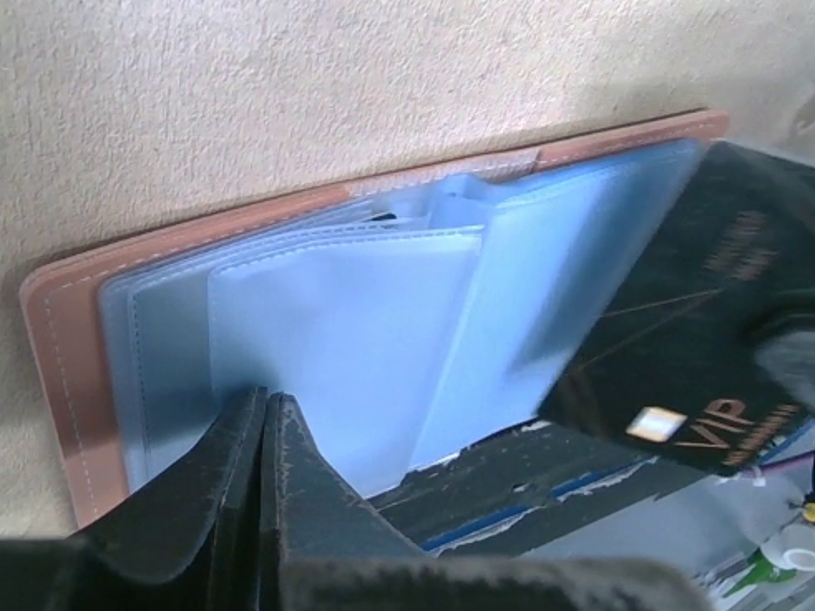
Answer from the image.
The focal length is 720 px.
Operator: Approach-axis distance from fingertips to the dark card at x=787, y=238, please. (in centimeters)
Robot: 2.5
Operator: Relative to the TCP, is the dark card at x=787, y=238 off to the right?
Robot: Yes
